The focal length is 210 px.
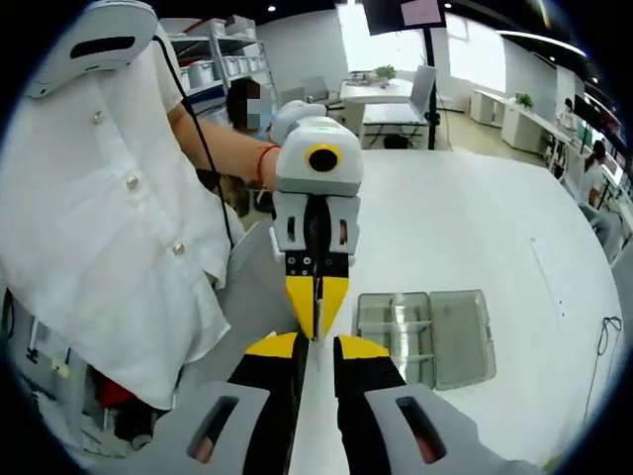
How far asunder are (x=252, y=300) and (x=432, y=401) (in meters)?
0.295

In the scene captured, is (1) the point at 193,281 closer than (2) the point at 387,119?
Yes

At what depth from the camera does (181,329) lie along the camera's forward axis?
6.77 inches

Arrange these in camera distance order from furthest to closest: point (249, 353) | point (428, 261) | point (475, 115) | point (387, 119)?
point (475, 115) → point (387, 119) → point (428, 261) → point (249, 353)

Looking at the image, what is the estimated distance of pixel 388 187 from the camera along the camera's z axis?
1.854ft

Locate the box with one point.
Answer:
(425, 336)

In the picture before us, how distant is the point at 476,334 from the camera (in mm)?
245

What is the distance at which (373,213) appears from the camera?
1.657 ft

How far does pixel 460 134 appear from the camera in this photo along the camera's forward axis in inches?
96.47

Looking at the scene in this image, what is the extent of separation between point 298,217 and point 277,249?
0.034 meters

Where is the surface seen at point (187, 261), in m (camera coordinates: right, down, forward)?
(-0.134, 0.020, 0.187)

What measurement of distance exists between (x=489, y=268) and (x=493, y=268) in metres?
0.012

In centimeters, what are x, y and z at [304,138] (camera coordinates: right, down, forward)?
(-1.0, -7.8, 14.3)

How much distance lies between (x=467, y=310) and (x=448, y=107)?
4981 millimetres

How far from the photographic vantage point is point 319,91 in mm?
3032

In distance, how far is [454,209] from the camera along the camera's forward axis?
464mm

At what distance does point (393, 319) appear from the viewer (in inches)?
12.77

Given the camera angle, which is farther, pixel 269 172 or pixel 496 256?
pixel 496 256
